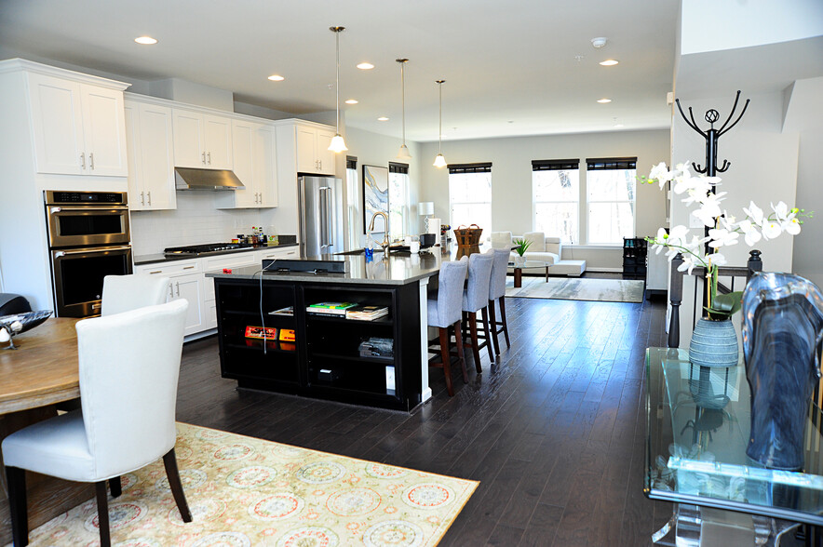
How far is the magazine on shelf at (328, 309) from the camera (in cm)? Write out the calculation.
Endpoints: (307, 306), (352, 308)
Actual size: about 30.3 cm
Size in pixels = sqrt((352 - 307)^2 + (308 - 306)^2) = 45 px
Focal length: about 560 px
Depth = focal length * actual size / size in pixels = 560 * 30.3 / 45 = 377.1 cm
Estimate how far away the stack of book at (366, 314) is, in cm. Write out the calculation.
Endpoints: (346, 312), (388, 314)
Actual size: about 26.9 cm
Size in pixels = sqrt((388 - 346)^2 + (314 - 312)^2) = 42 px
Depth = focal length * actual size / size in pixels = 560 * 26.9 / 42 = 358.7 cm
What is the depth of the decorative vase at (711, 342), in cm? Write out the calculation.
Endpoints: (689, 346), (738, 346)
Actual size: about 17.9 cm
Size in pixels = 738 - 689 = 49 px
Depth = focal length * actual size / size in pixels = 560 * 17.9 / 49 = 204.6 cm
